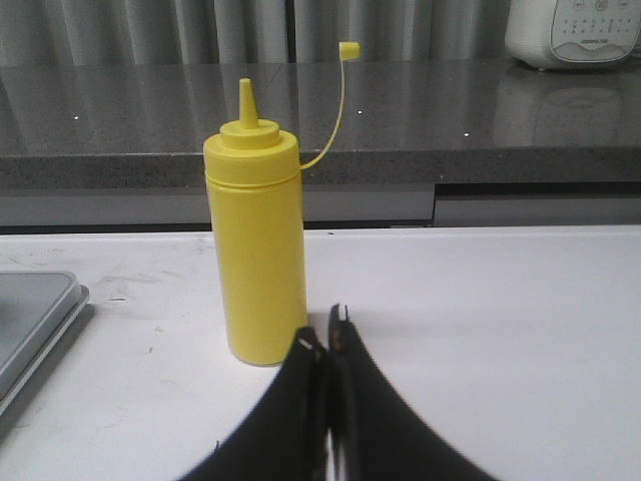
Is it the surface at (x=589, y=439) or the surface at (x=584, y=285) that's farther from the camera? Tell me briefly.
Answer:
Probably the surface at (x=584, y=285).
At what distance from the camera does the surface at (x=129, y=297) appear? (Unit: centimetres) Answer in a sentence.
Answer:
That's 45.8 cm.
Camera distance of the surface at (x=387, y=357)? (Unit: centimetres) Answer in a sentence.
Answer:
It's roughly 37.5 cm from the lens.
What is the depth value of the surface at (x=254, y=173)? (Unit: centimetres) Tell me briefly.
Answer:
Roughly 30.1 cm.
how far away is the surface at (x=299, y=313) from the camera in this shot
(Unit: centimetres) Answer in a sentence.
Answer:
That's 37.0 cm.
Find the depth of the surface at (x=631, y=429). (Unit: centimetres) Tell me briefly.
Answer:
Looks like 30.7 cm.
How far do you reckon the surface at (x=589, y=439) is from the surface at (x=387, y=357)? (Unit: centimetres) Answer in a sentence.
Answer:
I get 13.8 cm.
